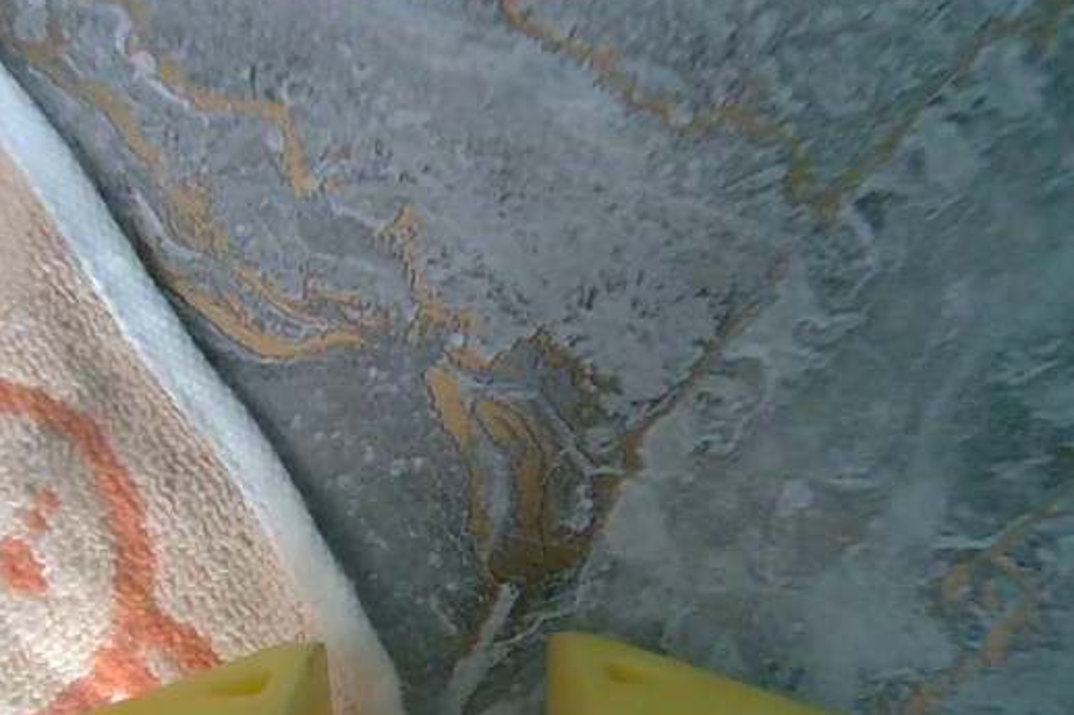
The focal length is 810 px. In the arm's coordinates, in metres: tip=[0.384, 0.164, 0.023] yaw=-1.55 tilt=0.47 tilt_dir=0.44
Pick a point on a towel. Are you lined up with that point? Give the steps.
Towel: pixel (34, 523)
Going straight down, the gripper lands at: (448, 658)
Gap right in the image: about -0.057 m
Gap up in the image: about 0.015 m
Image right, in the arm's axes = (cos(yaw), sin(yaw)) = (cos(-1.55), sin(-1.55)) = (0.021, -1.000)
Image up, in the arm's axes = (-sin(yaw), cos(yaw)) = (1.000, 0.021)
Move = gap right * image right + gap up * image up = -0.057 * (0.021, -1.000) + 0.015 * (1.000, 0.021) = (0.014, 0.057) m
Target = tip + move = (0.384, 0.164) + (0.014, 0.057) = (0.398, 0.221) m
Distance to move = sqrt(0.014^2 + 0.057^2) = 0.059 m
Lined up (within 0.02 m)? 0.059 >= 0.02, so no
